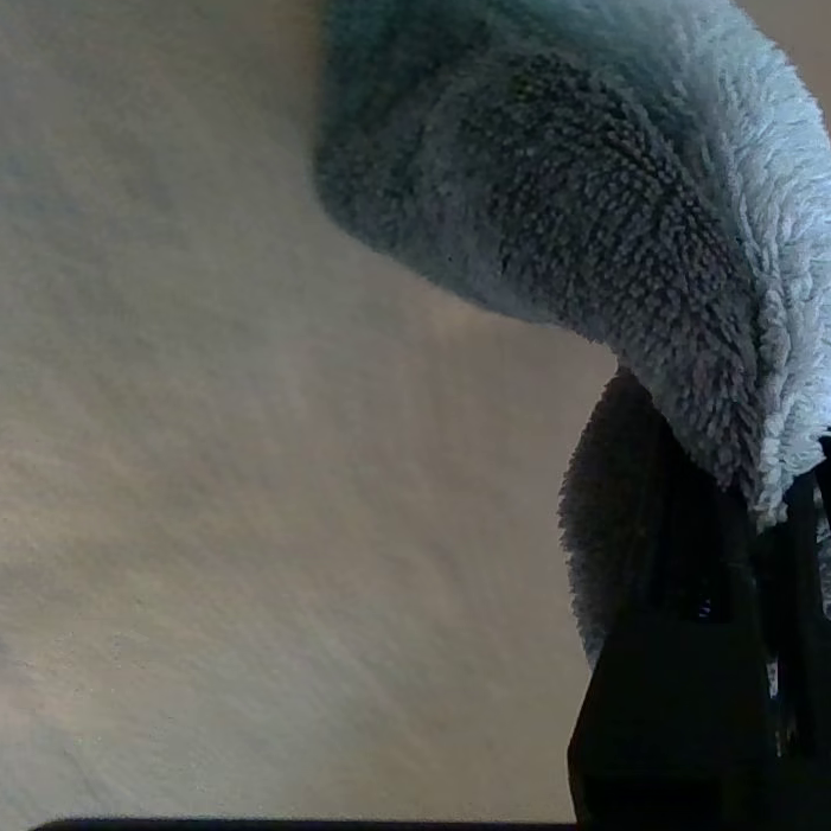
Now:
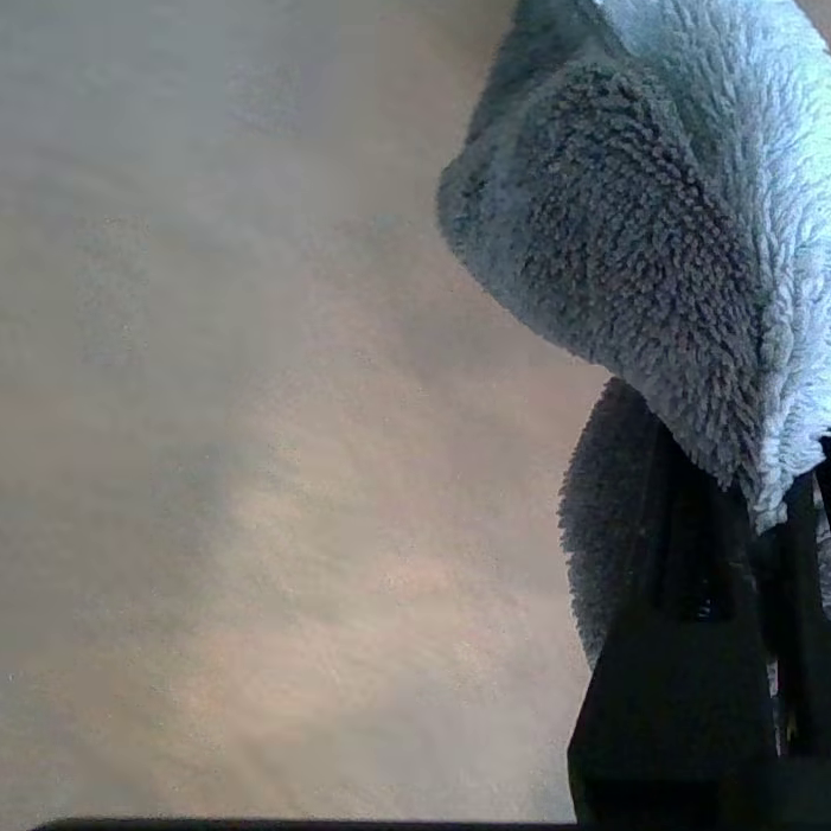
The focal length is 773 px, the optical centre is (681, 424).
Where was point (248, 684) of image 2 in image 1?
out of view
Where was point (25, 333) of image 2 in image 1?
out of view
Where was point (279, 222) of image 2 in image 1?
out of view
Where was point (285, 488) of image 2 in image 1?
out of view
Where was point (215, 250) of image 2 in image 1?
out of view
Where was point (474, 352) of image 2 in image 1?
out of view
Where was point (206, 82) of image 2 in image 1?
out of view
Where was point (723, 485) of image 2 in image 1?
on the gripper
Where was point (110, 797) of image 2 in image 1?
out of view
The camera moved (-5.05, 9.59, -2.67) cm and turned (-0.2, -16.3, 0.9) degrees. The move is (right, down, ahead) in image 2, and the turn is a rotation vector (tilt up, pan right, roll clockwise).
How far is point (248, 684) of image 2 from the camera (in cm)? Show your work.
Same point in image 1: out of view, so can't triangulate
Depth ≈ 36.8 cm
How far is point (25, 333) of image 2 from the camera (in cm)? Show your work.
Same point in image 1: out of view, so can't triangulate
Depth ≈ 26.1 cm
